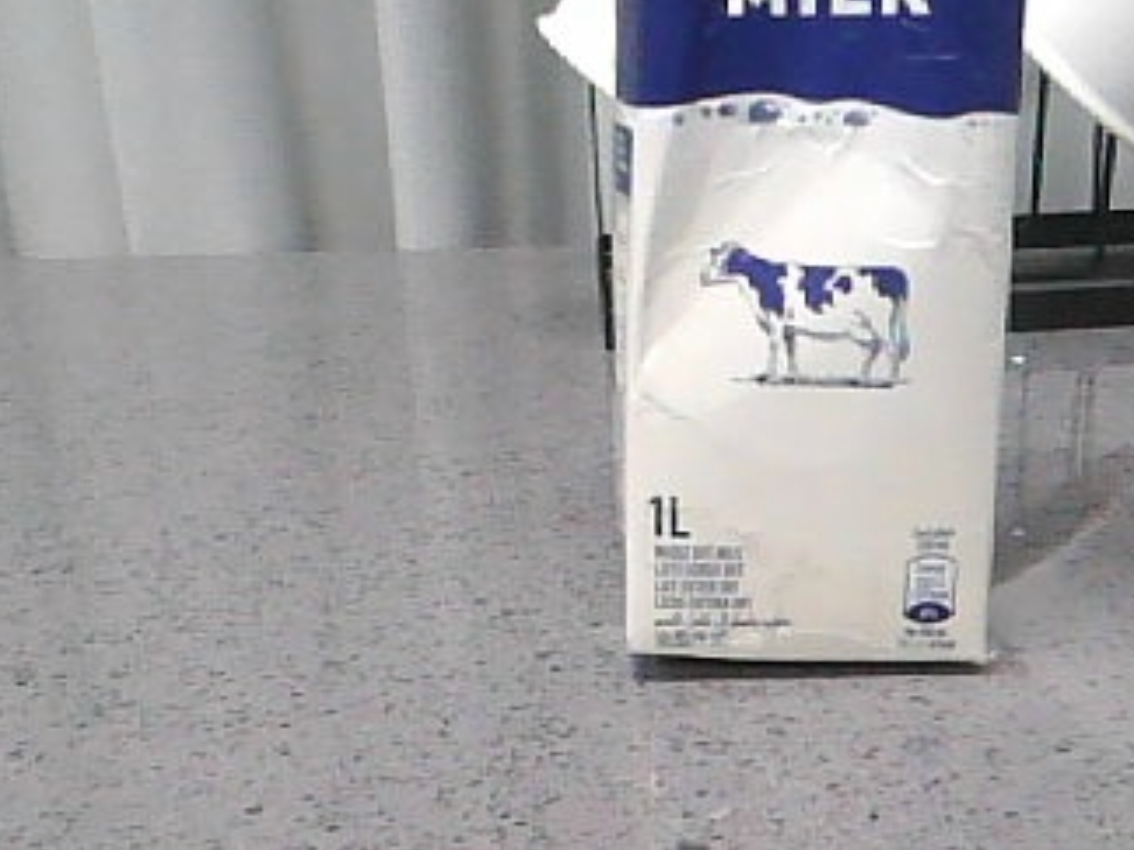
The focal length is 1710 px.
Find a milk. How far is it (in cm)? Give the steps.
Location: (820, 8)
Endpoints: (616, 256), (1008, 262)
Size in the image = √((1008 - 616)² + (262 - 256)²) = 392 px
True size ≈ 7.3 cm
Distance = focal length × true size / size in the image = 1710 × 7.3 / 392 = 31.8 cm
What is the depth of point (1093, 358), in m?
0.571
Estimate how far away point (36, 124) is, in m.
0.755
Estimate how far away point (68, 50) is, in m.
0.741
